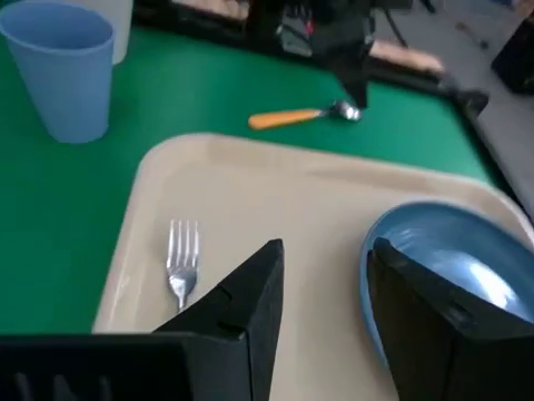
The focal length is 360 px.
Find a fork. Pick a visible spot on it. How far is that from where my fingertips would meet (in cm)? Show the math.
Where the fingertips would meet: at (335, 261), depth: about 10.9 cm
Fork: at (180, 258), depth: about 30.2 cm
Ahead = object depth - fingertip depth = 30.2 - 10.9 = 19.3 cm
Right of the fingertips: about -11.0 cm
Down from the fingertips: about 3.1 cm
Straight-line distance = sqrt(ahead^2 + right^2 + down^2) = sqrt(19.3^2 + (-11.0)^2 + 3.1^2) = 22.4 cm
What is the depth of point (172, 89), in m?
0.45
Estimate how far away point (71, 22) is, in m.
0.32
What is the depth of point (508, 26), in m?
4.56
